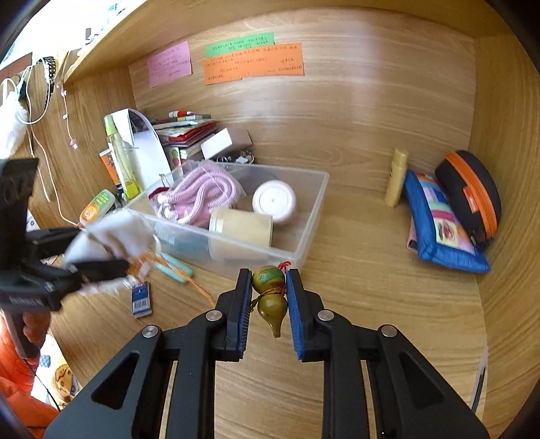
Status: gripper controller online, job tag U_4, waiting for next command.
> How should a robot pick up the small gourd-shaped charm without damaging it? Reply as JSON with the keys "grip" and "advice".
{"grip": "gentle", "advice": "Close the fingers softly around the rounded body and avoid tugging on the cord."}
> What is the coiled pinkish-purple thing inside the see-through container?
It looks like a bundle of coiled cord or rope.
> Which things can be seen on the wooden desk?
The desk holds a clear bin with a coiled cord and rolls of tape, a gourd-shaped charm, a small blue card, a black and orange case, a blue packet, a yellowish tube and some bottles.
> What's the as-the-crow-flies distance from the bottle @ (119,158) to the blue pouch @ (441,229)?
about 573 mm
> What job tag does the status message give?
The job tag is U_4.
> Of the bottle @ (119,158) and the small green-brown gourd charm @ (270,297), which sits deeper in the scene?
the bottle
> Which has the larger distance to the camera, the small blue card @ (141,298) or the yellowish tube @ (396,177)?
the yellowish tube
